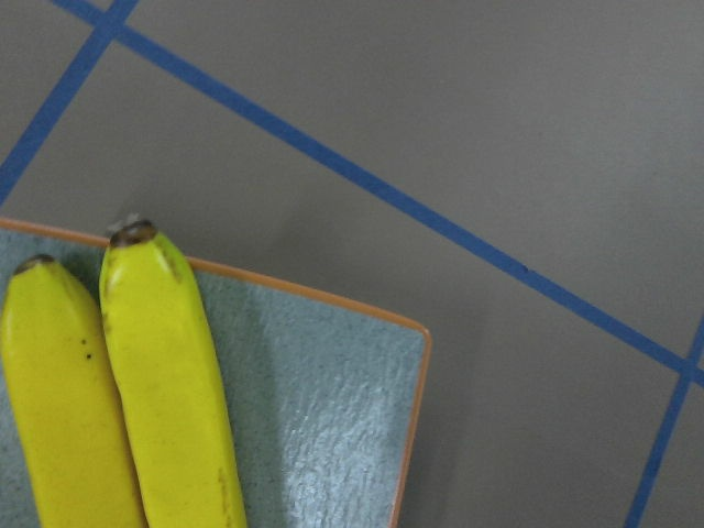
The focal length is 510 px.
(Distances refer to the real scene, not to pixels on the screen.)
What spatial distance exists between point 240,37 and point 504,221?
208 millimetres

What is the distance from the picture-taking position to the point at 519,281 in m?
0.341

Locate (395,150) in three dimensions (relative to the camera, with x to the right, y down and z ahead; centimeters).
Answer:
(2.8, -7.6, 33.3)

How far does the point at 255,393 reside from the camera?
0.233m

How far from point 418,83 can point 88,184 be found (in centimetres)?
21.5

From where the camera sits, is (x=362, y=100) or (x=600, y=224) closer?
(x=362, y=100)

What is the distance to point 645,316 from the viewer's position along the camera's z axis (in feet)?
1.186

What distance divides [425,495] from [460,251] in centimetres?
15.3

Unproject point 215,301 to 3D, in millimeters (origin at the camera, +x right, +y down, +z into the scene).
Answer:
(-62, 16, 230)

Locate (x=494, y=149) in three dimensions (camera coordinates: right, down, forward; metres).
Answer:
(0.098, -0.080, 0.350)

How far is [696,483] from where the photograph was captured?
13.89 inches

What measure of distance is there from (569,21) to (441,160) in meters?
0.157

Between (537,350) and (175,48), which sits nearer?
(175,48)

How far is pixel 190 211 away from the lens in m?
0.299

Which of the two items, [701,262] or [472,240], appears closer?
[472,240]

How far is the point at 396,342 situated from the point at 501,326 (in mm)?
120

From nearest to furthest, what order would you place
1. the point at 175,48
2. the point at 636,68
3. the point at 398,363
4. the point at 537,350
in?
the point at 398,363 → the point at 175,48 → the point at 537,350 → the point at 636,68

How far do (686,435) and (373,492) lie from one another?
25.3cm

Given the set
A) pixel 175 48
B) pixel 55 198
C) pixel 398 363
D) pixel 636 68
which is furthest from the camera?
pixel 636 68

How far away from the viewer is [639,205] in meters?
0.373

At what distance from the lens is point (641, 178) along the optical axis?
0.377m

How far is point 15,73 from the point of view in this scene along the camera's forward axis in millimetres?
286

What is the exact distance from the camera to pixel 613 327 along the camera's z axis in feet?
1.161
